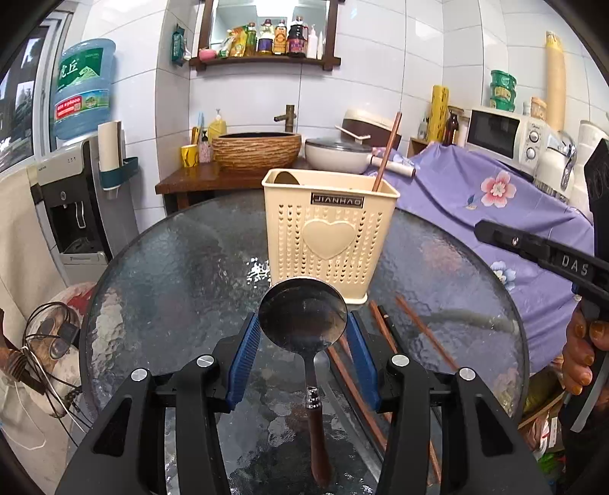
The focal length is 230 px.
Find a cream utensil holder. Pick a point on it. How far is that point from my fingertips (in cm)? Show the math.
Where the fingertips would meet: pixel (303, 317), depth ≈ 13.1 cm
Cream utensil holder: pixel (329, 243), depth ≈ 25.2 cm
Ahead = object depth − fingertip depth = 25.2 − 13.1 = 12.1 cm
Right of the fingertips ≈ 2.8 cm
Down from the fingertips ≈ -4.8 cm
Distance = √(ahead² + right² + down²) = √(12.1² + 2.8² + (-4.8)²) = 13.3 cm
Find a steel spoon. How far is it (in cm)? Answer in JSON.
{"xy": [301, 301], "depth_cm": 12.1}
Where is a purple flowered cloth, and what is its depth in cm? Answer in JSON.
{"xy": [495, 198], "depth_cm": 62.6}
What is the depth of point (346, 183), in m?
0.279
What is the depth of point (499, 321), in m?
0.273
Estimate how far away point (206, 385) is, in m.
0.065
